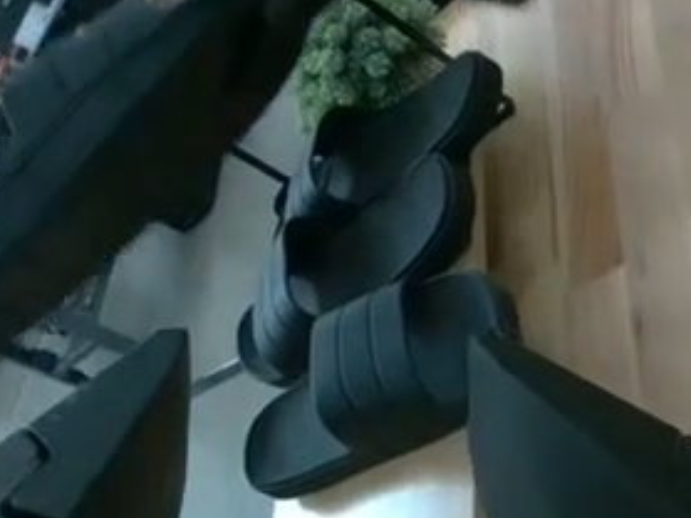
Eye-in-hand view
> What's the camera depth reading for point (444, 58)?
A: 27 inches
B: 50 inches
A
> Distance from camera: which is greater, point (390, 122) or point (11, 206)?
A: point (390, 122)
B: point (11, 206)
A
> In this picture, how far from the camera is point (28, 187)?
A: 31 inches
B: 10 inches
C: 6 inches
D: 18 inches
B
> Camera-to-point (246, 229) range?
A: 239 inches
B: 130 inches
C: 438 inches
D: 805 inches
B
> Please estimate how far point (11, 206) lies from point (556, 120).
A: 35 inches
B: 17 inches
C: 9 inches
B
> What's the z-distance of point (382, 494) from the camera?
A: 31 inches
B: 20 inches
B
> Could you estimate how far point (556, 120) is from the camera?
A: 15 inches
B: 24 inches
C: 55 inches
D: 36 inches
B
